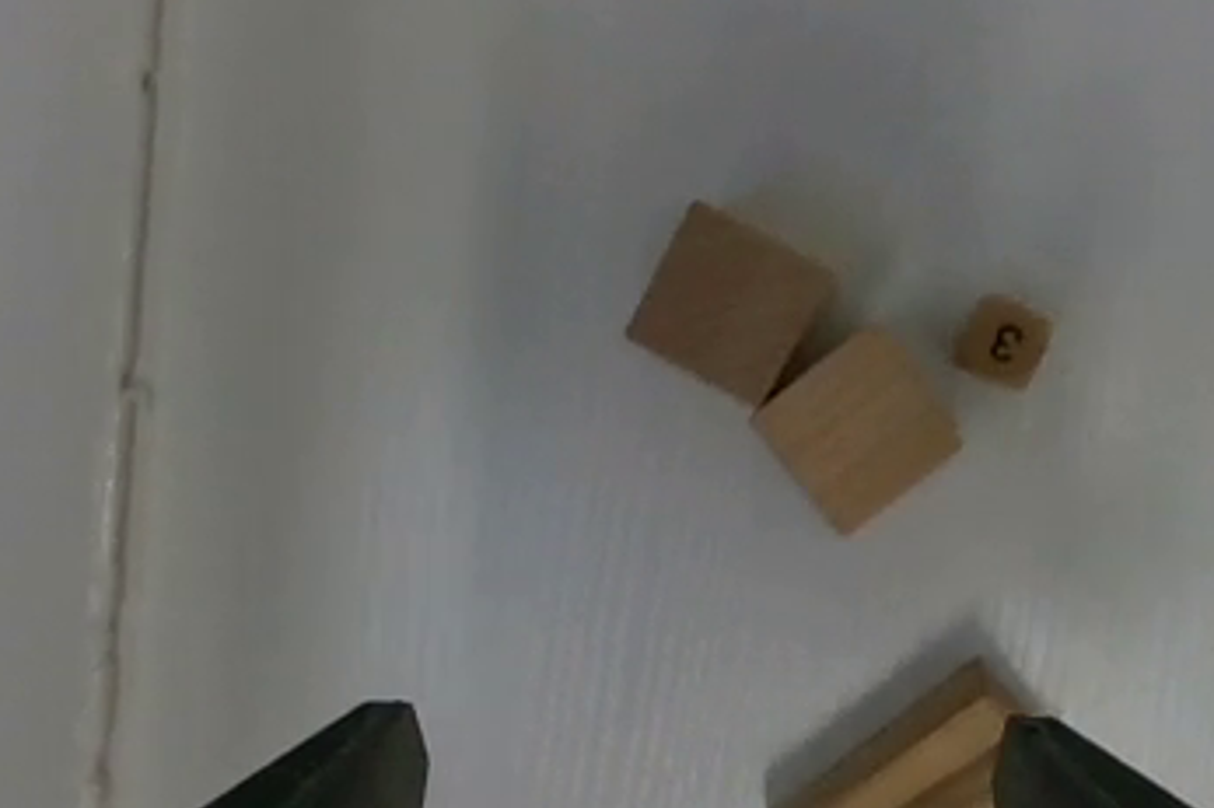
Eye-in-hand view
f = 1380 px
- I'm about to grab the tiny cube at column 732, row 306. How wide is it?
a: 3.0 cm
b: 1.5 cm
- a: 3.0 cm
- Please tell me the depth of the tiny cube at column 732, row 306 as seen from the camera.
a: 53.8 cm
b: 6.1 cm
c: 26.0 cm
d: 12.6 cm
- c: 26.0 cm
